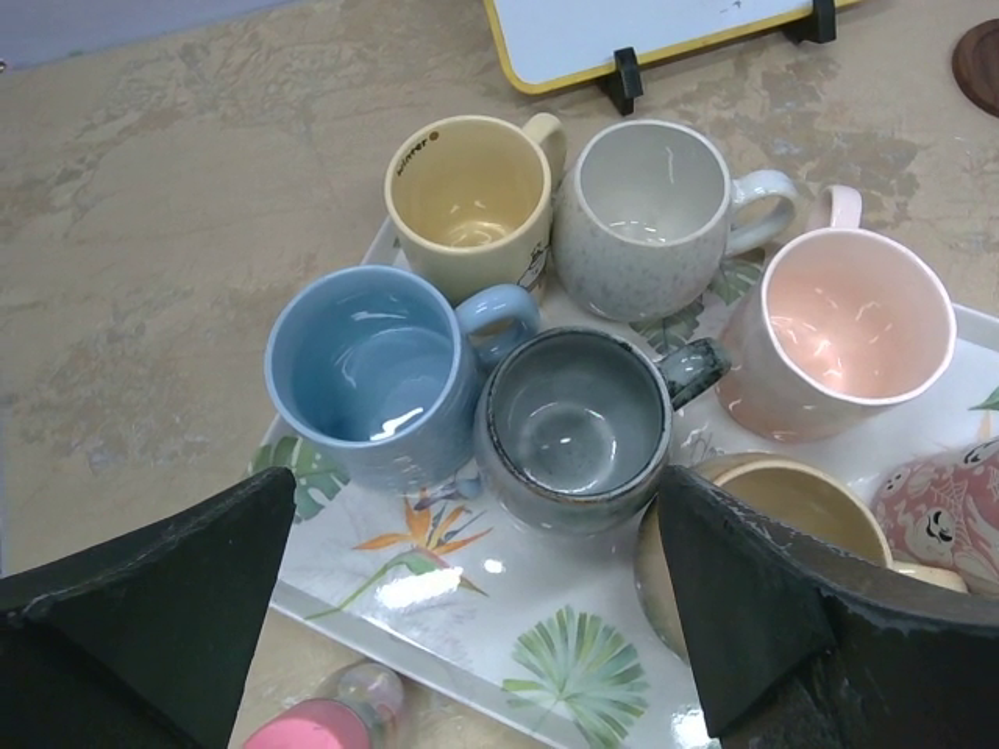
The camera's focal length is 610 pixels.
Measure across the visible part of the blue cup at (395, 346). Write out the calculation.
Physical span ≈ 9.0 cm
Opposite edges: (336, 459), (429, 284)
Span in pixels = √((429 − 336)² + (459 − 284)²) = 198 px
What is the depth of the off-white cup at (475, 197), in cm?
30.7
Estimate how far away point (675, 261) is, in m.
0.293
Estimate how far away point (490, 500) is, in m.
0.337
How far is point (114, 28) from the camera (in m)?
0.468
